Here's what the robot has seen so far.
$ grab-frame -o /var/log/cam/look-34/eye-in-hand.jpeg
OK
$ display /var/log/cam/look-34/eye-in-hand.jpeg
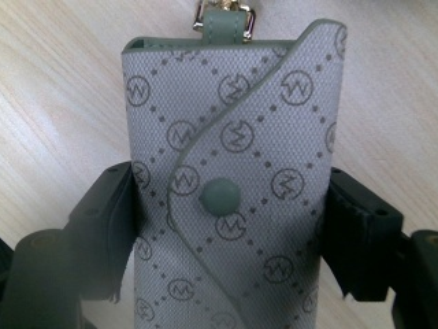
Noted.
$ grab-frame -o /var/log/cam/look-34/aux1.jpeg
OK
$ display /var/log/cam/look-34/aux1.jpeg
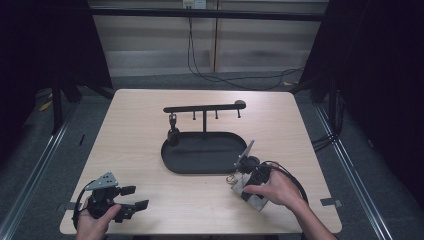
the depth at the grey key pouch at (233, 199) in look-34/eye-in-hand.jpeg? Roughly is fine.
8cm.
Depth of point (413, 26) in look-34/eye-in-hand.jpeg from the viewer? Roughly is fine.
11cm.
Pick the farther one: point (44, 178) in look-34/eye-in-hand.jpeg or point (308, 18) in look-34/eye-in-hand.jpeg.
Point (44, 178) in look-34/eye-in-hand.jpeg.
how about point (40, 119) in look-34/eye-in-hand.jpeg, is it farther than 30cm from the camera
No.
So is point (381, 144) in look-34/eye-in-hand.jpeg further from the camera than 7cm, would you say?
Yes.
